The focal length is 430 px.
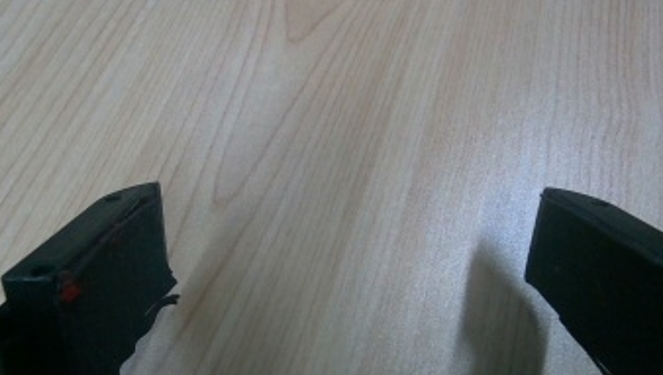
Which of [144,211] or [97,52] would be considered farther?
[97,52]

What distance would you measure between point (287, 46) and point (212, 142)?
4.1cm

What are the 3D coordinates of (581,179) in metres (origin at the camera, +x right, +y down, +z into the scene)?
(0.068, -0.002, 0.119)

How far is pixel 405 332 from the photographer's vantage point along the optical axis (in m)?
0.10

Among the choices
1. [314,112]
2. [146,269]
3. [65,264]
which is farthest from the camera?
[314,112]

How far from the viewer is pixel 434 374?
0.319 ft

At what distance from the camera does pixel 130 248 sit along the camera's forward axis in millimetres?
74

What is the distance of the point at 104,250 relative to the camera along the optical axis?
0.07 metres

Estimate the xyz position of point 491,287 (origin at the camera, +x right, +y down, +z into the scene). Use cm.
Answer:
(3.9, 2.5, 10.6)

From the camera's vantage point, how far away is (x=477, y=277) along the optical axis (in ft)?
0.35

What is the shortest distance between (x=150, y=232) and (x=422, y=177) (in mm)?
72

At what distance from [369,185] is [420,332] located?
0.04m

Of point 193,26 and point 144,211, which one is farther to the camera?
point 193,26

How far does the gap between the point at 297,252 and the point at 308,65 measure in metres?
0.06

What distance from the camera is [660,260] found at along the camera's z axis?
0.210 ft

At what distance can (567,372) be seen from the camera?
0.10 m

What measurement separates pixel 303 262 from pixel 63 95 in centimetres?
9.2

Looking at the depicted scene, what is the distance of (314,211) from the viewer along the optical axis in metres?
0.11

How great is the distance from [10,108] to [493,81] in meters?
0.15

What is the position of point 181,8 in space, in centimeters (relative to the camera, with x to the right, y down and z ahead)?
(-5.1, -6.1, 14.3)

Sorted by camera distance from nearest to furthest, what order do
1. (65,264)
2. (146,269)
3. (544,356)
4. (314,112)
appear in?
(65,264) < (146,269) < (544,356) < (314,112)

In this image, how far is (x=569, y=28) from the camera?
5.58 inches

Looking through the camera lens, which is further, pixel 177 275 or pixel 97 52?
pixel 97 52
